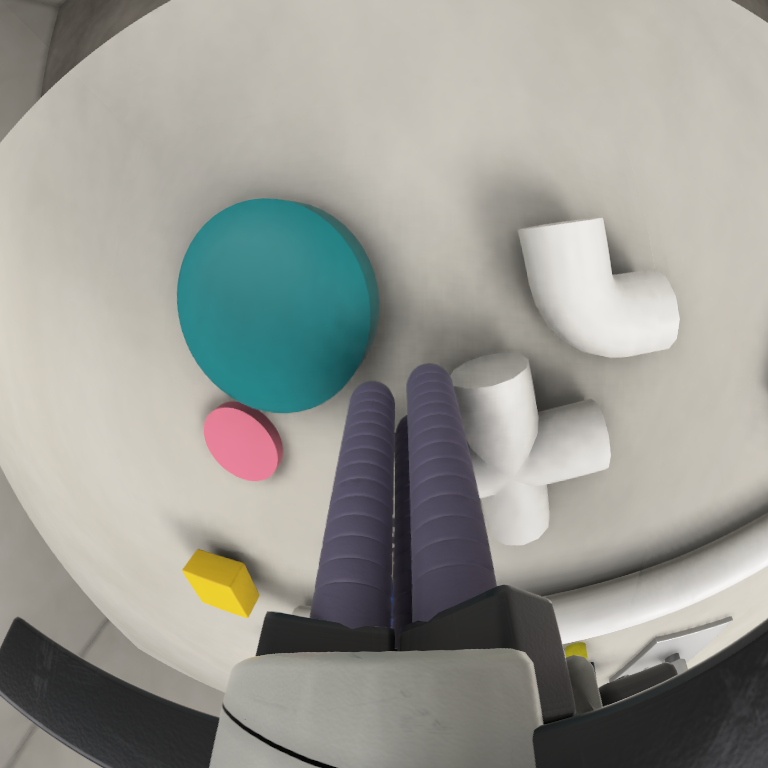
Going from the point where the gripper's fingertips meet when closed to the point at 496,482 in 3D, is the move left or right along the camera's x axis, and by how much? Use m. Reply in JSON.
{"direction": "right", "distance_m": 0.039}

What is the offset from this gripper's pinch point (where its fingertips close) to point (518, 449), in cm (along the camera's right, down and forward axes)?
(4.6, 2.2, -0.5)

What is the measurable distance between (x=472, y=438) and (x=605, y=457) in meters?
0.060

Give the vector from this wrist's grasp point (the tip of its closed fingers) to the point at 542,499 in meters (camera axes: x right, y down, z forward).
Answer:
(0.066, 0.049, 0.009)

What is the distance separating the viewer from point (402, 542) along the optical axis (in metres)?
0.090

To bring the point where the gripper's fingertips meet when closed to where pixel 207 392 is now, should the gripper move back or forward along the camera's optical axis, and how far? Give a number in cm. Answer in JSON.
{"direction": "forward", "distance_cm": 5.4}

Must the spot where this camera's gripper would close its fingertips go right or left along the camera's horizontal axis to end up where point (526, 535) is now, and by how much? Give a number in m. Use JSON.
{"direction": "right", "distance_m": 0.061}

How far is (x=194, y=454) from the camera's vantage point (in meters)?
0.220

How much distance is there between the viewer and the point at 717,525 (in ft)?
0.552

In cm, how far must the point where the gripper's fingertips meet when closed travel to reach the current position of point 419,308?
4.1

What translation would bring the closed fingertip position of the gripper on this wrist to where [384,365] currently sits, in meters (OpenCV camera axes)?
(-0.008, -0.014, 0.027)

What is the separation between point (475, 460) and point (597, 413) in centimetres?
5.7

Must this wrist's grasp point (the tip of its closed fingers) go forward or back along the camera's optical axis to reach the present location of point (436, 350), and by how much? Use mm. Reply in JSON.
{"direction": "forward", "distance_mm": 19}

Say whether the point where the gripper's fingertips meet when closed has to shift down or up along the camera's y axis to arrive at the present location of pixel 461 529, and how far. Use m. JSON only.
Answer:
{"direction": "down", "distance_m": 0.024}

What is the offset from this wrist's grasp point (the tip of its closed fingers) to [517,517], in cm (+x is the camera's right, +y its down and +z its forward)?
(5.3, 5.7, 0.8)

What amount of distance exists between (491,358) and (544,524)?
88 millimetres

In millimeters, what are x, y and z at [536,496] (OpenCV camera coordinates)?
(70, 51, 146)

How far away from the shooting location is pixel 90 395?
225mm

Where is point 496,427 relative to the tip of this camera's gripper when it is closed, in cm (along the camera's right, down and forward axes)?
(3.5, 1.2, -0.8)

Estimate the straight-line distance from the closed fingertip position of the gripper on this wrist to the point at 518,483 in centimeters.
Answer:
6.2
